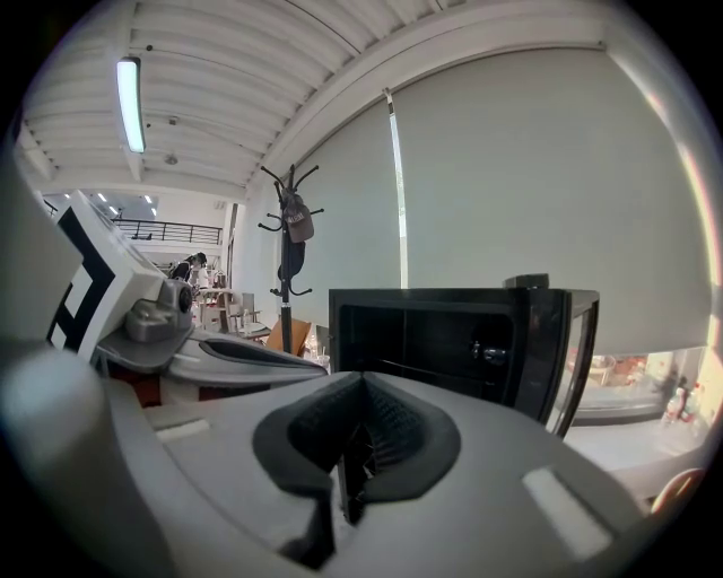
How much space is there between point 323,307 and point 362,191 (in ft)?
2.997

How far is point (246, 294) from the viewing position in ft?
7.543

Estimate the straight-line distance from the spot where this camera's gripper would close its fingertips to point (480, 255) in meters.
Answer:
0.768

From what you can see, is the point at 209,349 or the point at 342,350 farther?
the point at 342,350

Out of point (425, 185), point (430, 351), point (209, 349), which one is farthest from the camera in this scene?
point (425, 185)

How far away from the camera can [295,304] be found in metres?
1.629

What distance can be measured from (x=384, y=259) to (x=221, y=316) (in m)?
3.401

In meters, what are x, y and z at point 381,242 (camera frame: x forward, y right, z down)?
(0.983, 0.116, -0.275)

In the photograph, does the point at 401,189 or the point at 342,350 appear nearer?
the point at 342,350

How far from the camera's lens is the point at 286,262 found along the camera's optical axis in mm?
805

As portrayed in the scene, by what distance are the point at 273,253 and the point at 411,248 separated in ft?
5.468

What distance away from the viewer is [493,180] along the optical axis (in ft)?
1.880

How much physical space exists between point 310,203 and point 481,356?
170.6 centimetres

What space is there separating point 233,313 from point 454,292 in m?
3.363

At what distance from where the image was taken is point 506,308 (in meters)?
0.181

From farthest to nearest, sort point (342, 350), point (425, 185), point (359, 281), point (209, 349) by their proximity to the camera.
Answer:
point (359, 281) → point (425, 185) → point (342, 350) → point (209, 349)

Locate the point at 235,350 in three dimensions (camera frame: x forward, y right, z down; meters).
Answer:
(0.104, -0.092, 0.045)

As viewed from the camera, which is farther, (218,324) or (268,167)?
(218,324)

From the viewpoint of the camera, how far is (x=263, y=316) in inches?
77.45

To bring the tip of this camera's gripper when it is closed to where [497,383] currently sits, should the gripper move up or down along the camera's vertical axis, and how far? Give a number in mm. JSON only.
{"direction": "down", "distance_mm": 107}

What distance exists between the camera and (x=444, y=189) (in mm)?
727

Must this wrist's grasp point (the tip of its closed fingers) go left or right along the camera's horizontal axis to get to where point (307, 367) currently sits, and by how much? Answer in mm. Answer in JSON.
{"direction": "left", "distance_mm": 33}

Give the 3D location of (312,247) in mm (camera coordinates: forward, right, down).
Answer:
(1443, -432, -360)

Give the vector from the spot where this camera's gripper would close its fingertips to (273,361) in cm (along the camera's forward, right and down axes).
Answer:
(1.1, -6.1, 0.4)

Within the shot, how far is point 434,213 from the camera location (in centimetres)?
77.0

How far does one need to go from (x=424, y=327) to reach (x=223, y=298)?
352.2 cm

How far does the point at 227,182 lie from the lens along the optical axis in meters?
2.239
